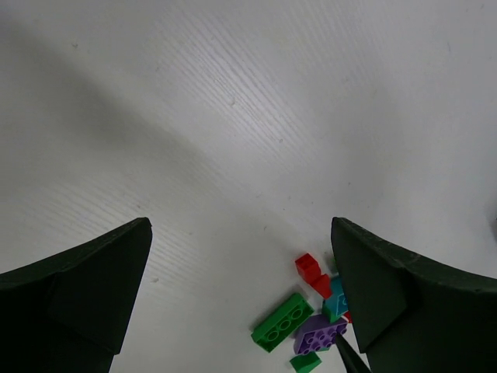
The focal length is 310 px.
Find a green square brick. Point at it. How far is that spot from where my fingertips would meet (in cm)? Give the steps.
Where the fingertips would meet: pixel (238, 224), depth: about 14.9 cm
Green square brick: pixel (290, 315), depth: about 30.1 cm
Ahead = object depth - fingertip depth = 30.1 - 14.9 = 15.2 cm
Right of the fingertips: about 4.6 cm
Down from the fingertips: about 10.7 cm
Total distance = sqrt(ahead^2 + right^2 + down^2) = sqrt(15.2^2 + 4.6^2 + 10.7^2) = 19.1 cm
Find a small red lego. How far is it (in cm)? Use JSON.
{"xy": [307, 267], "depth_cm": 27.7}
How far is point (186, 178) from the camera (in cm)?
20.5
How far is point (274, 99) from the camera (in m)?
0.210
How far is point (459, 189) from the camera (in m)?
0.369
